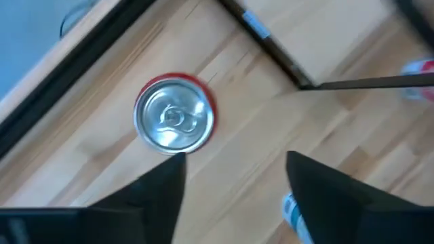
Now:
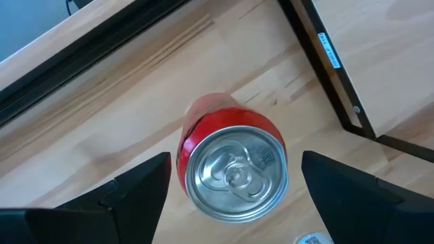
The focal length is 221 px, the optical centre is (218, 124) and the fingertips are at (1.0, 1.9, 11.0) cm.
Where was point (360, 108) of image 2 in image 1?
[296, 66]
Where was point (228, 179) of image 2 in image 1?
[166, 121]
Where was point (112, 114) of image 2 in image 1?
[100, 115]
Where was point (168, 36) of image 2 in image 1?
[132, 44]
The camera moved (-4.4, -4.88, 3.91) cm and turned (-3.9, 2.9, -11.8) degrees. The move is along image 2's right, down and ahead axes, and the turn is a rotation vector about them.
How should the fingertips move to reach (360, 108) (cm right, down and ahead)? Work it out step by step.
In image 1: (296, 66)
Lens distortion: small
With the camera's turn undone = (296, 66) rotated by (3.9, -2.9, 11.8) degrees = (297, 67)
Parallax in x = 297 - 360 = -63 px
Pixels from centre = 297 - 218 = 79 px
Depth = (focal length * move right - pixels from centre * move ahead) / parallax = (221 * (-4.4) - 79 * 3.91) / (-63) = (-972.4 - 308.89) / (-63) = -1281.29 / (-63) = 20.3 cm
Right of the camera ~ 13.2 cm
Down from the camera ~ -1.4 cm
From the fingertips = (right, down, depth) - fingertips = (13.2, -1.4, 20.3) - (1.0, 1.9, 11.0) = (12.2, -3.3, 9.3) cm
Between the fingers? no
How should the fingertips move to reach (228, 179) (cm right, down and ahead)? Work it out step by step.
In image 1: (166, 121)
Lens distortion: small
With the camera's turn undone = (166, 121) rotated by (3.9, -2.9, 11.8) degrees = (157, 94)
Parallax in y = 94 - 179 = -85 px
Pixels from centre = 94 - 124 = -30 px
Depth = (focal length * move down - pixels from centre * move ahead) / parallax = (221 * (-4.88) - (-30) * 3.91) / (-85) = (-1078.48 - (-117.3)) / (-85) = -961.18 / (-85) = 11.3 cm
Right of the camera = (x - centre x) * depth / focal length = (228 - 218) * 11.3 / 221 = 0.5 cm
Down from the camera = (y - centre y) * depth / focal length = (179 - 124) * 11.3 / 221 = 2.8 cm
From the fingertips = (right, down, depth) - fingertips = (0.5, 2.8, 11.3) - (1.0, 1.9, 11.0) = (-0.5, 0.9, 0.3) cm
Between the fingers? yes
